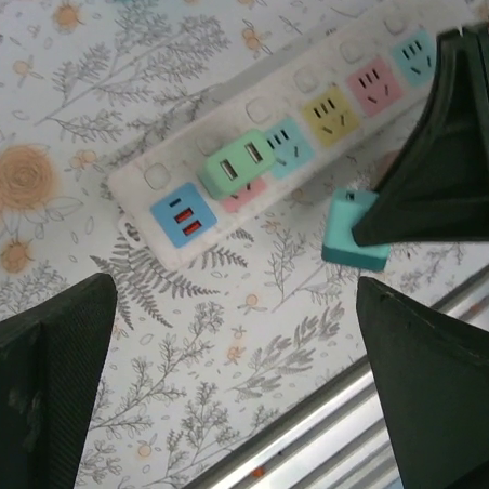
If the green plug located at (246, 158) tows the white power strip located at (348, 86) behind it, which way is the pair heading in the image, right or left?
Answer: Left
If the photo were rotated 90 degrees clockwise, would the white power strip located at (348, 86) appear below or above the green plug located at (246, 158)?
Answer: Below
